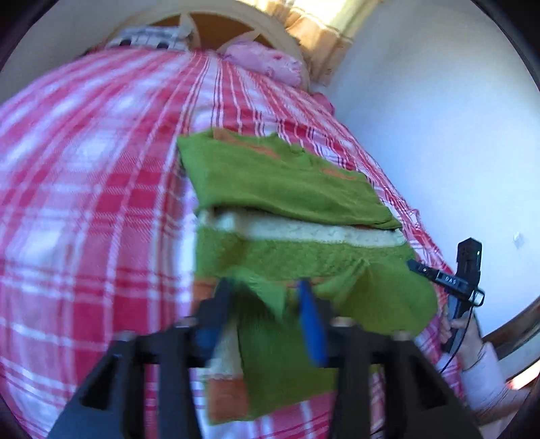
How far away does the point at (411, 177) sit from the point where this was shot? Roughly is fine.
It's about 1341 mm away.
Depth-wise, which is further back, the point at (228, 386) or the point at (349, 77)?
The point at (349, 77) is the more distant one.
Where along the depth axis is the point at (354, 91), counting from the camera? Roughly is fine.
Close to 1676 mm.
